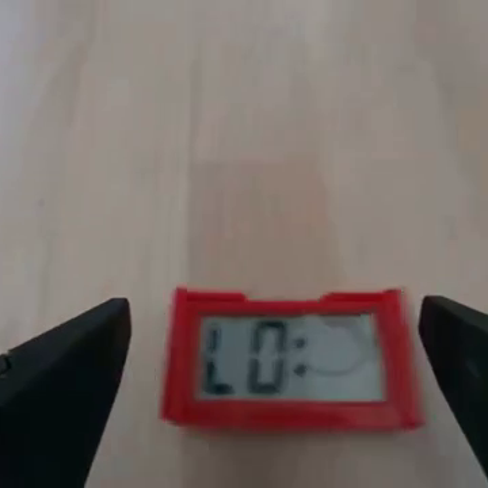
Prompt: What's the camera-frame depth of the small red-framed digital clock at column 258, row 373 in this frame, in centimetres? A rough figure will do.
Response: About 12 centimetres from the camera.

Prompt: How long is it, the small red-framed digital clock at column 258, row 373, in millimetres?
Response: Probably 65 millimetres.

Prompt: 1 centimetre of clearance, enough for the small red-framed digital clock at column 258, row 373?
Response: No.

